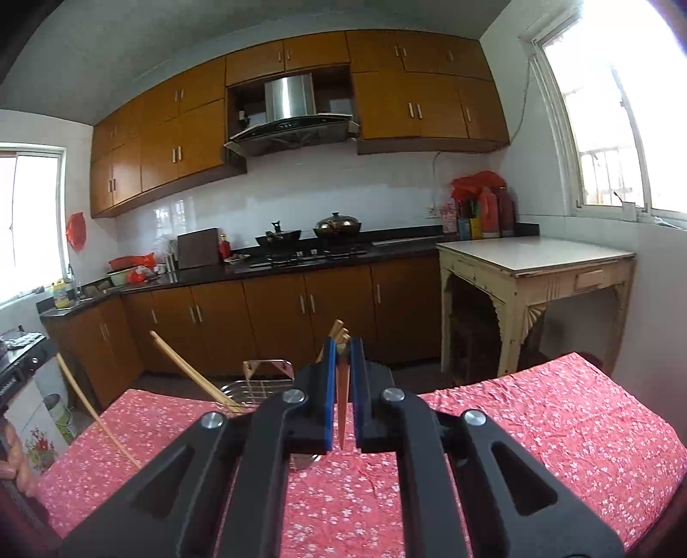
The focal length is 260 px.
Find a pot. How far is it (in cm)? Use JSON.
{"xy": [337, 225], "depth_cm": 157.6}
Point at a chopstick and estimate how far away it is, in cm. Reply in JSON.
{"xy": [189, 371], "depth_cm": 30.9}
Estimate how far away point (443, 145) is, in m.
1.61
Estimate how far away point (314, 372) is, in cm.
9.4
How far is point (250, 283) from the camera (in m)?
1.45
